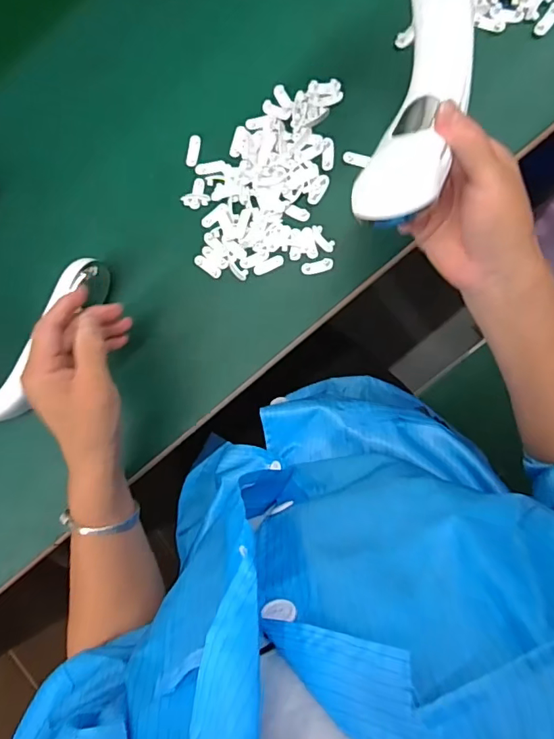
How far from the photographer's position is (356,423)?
1.573 ft

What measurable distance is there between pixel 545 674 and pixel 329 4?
516 millimetres

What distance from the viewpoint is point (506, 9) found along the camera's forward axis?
420mm

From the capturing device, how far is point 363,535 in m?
0.321

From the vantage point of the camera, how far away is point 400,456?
47.2 centimetres

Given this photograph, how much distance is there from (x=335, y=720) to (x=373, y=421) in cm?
29.2

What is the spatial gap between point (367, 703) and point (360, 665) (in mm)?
15

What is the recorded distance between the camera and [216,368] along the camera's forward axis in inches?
18.43

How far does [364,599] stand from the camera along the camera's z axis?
271mm

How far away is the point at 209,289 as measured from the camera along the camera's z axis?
1.516 feet

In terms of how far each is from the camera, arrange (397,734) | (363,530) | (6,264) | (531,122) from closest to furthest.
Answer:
(397,734) → (363,530) → (531,122) → (6,264)

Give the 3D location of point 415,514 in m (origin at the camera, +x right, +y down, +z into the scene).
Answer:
(0.090, 0.094, 0.324)

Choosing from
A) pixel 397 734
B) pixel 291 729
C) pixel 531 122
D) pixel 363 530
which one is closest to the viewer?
pixel 397 734

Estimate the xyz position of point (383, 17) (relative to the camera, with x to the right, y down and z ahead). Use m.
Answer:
(0.094, -0.311, 0.437)

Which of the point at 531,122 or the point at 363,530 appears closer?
the point at 363,530

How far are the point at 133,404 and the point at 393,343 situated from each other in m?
0.875

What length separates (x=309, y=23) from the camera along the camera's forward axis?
0.449 m

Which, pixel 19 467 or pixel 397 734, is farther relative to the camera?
pixel 19 467

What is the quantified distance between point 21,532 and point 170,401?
0.200m

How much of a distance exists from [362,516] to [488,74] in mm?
389

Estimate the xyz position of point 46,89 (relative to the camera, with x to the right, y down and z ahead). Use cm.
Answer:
(-22.0, -26.7, 47.4)

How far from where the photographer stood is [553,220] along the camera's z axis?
2.567 ft

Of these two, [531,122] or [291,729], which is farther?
[531,122]
